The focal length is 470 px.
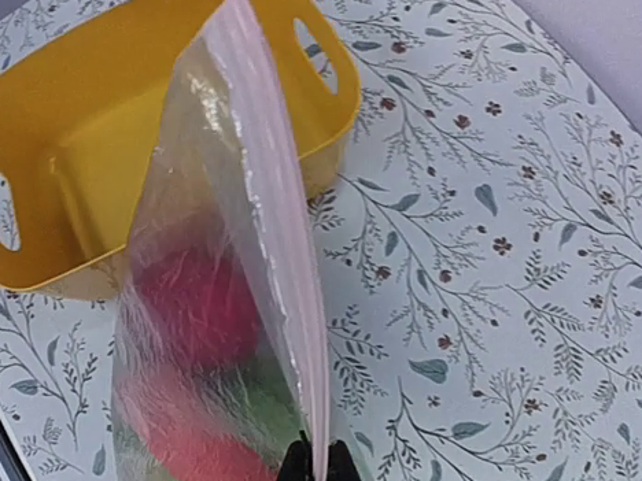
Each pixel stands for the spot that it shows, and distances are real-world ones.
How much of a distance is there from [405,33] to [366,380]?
1.151 feet

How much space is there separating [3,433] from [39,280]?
172 mm

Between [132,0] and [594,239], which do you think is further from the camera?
[594,239]

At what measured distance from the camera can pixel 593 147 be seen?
0.42 m

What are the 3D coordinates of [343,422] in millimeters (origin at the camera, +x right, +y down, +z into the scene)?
(18, 145, 354)

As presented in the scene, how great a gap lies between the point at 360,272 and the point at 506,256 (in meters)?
0.13

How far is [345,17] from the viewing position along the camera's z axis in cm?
46.9

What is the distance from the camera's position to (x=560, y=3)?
434mm

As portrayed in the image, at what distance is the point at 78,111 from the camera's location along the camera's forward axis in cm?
40.1

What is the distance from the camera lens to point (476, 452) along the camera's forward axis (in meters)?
0.34

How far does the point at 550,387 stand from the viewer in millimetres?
357

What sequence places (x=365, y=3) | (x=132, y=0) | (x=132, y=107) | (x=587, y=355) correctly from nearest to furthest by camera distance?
1. (x=132, y=0)
2. (x=587, y=355)
3. (x=132, y=107)
4. (x=365, y=3)

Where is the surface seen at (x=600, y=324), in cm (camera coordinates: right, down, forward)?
(25.4, 7.8, 37.1)

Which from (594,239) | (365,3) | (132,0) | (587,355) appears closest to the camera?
(132,0)

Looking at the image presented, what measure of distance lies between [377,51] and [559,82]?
0.665 ft

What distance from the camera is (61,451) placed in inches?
13.46

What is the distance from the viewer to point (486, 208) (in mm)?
403

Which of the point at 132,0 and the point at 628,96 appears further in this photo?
the point at 628,96

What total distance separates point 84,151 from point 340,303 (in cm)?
29.1

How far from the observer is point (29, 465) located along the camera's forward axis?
336mm

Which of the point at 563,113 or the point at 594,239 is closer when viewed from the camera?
the point at 594,239

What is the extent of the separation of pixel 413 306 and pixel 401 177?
0.12 metres

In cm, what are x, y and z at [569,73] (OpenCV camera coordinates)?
(27.9, -18.4, 44.9)
